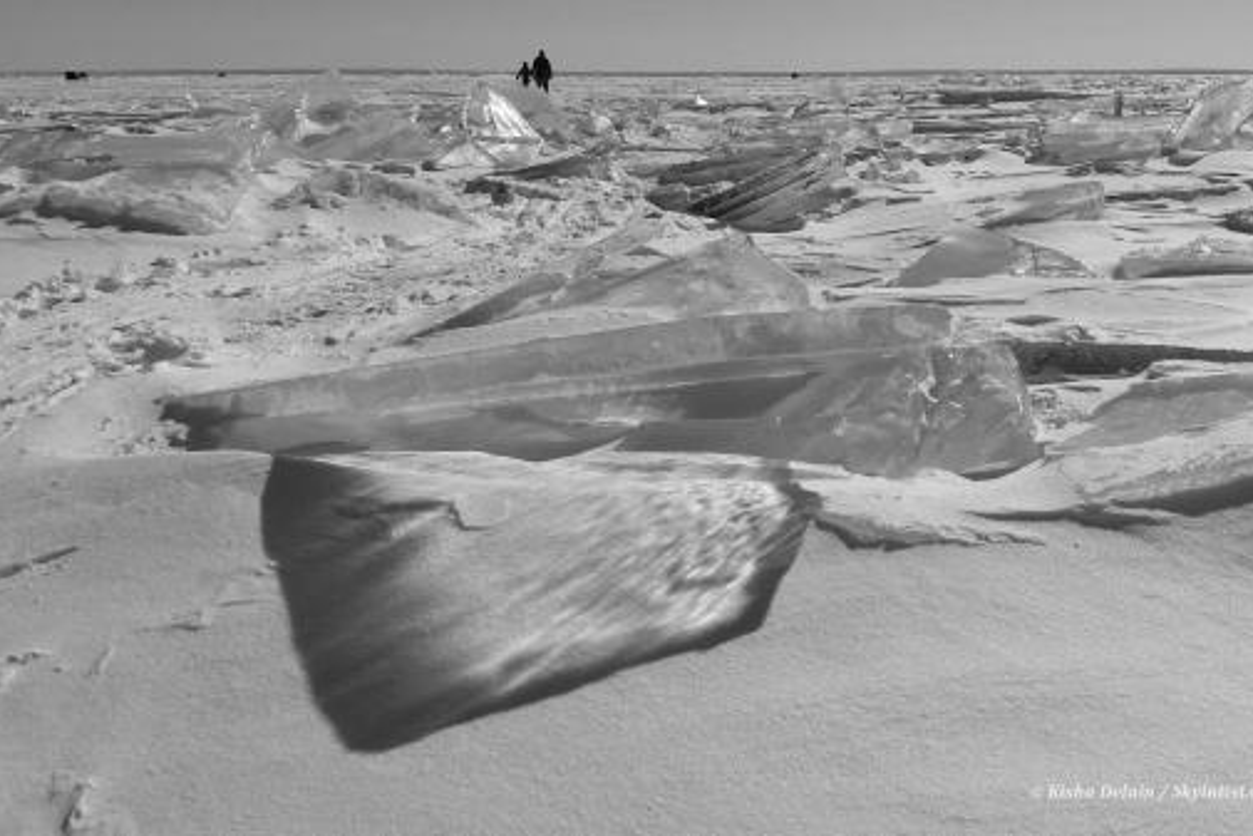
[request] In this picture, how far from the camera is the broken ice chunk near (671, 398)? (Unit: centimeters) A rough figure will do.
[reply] 224 cm
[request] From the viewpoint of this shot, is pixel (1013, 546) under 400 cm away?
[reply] Yes
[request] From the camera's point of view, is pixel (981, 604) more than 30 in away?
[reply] Yes
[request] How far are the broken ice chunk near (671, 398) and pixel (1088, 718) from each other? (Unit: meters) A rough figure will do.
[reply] 0.88 m
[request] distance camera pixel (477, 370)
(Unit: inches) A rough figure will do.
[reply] 89 in
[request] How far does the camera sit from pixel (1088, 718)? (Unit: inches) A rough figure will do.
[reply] 62 in
